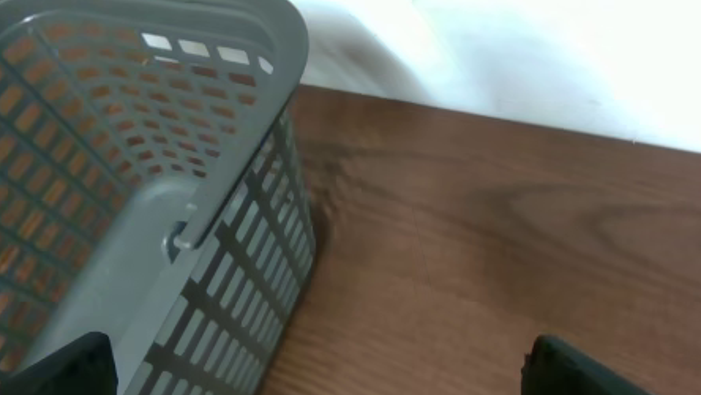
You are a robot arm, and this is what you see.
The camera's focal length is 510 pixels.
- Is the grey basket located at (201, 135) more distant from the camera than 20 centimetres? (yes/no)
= yes
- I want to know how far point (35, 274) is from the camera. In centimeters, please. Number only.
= 46.4
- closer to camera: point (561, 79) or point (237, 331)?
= point (237, 331)
